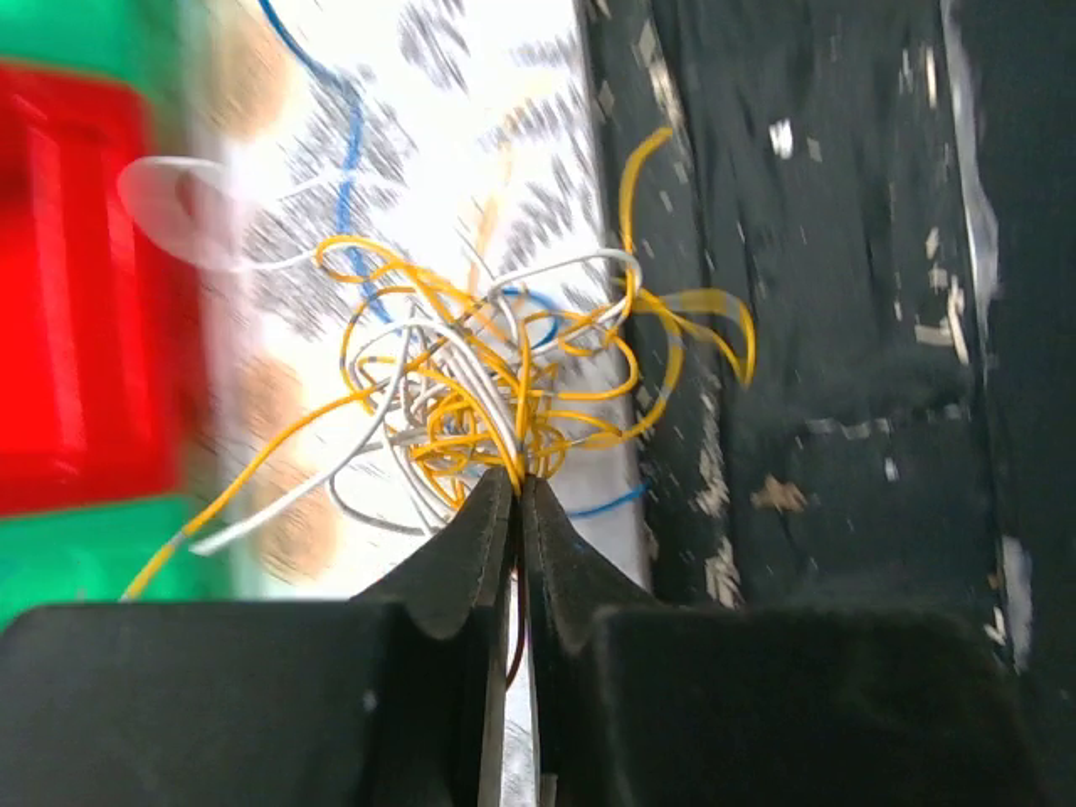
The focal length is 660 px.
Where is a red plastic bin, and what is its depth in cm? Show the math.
Position in the image: (88, 412)
Edge pixels: (89, 79), (89, 503)
Span in the image = 503 - 79 = 424 px
Actual span ≈ 11.9 cm
Depth = focal length × actual span / span in the image = 660 × 11.9 / 424 = 18.5 cm
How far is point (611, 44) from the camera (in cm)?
18.7
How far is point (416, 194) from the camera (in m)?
0.20
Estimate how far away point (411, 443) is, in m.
0.17
